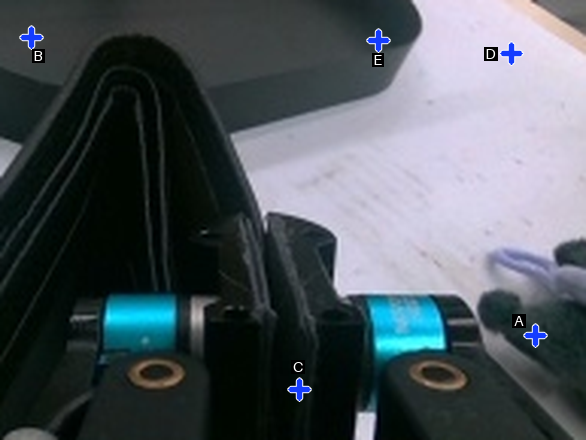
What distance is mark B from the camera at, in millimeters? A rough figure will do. about 297 mm
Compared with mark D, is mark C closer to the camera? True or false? true
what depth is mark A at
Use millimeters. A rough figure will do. about 244 mm
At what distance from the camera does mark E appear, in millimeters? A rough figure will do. about 423 mm
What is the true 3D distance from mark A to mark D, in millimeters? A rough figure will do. about 319 mm
